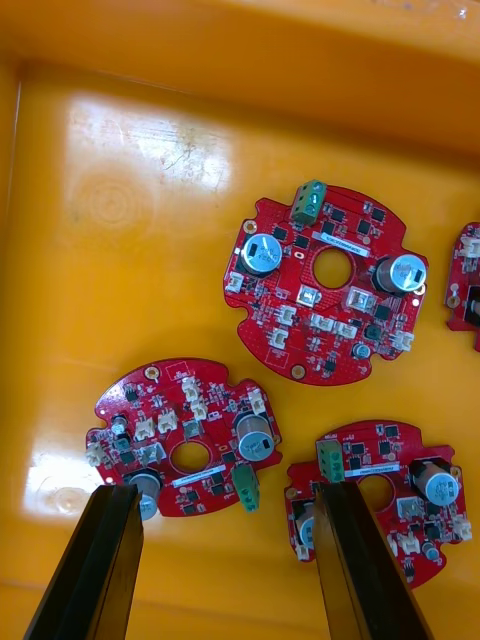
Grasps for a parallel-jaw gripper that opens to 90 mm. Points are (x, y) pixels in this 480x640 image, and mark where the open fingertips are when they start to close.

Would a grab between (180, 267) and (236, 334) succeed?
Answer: No

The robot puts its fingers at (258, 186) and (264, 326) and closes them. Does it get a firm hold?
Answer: Yes

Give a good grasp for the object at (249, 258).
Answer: [[230, 223], [287, 289]]

